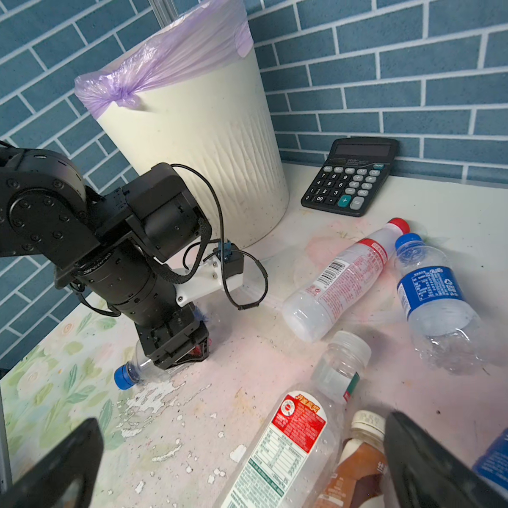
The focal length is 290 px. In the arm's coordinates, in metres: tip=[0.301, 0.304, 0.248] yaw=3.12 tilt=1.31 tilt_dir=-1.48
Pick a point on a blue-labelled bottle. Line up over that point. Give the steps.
Blue-labelled bottle: pixel (448, 330)
Going straight down, the gripper lands: below the picture
Gap right in the picture ≈ 0.133 m
Gap up in the picture ≈ 0.113 m
Picture right, in the arm's axes = (cos(yaw), sin(yaw)) = (cos(3.12), sin(3.12)) = (-1.000, 0.022)
Picture up, in the arm's axes = (-sin(yaw), cos(yaw)) = (-0.022, -1.000)
Move = gap right * picture right + gap up * picture up = 0.133 * (-1.000, 0.022) + 0.113 * (-0.022, -1.000) = (-0.135, -0.110) m
Goal = tip + move = (0.301, 0.304) + (-0.135, -0.110) = (0.166, 0.194) m
Length of the move = sqrt((-0.135)^2 + (-0.110)^2) = 0.174 m
Lined up already (within 0.02 m)? 0.174 >= 0.02, so no
